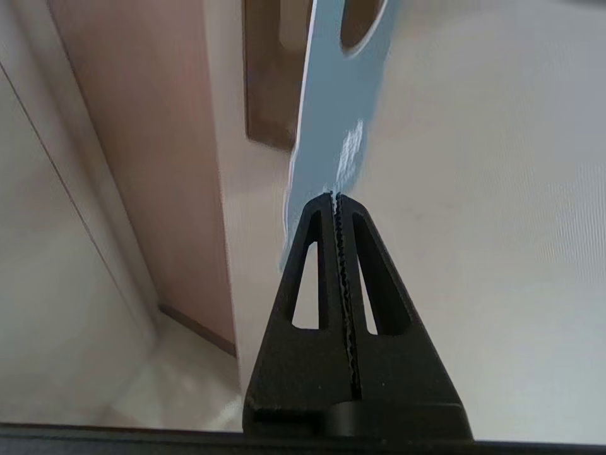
depth to the pale door at (519, 189) - 258 millimeters
pixel (186, 91) range from camera - 515 millimeters
the brown lock plate at (267, 95)/pixel (209, 270) closer to camera - the brown lock plate at (267, 95)
range to pixel (502, 108) - 225 millimeters
deeper of pixel (60, 372) and pixel (461, 43) - pixel (60, 372)
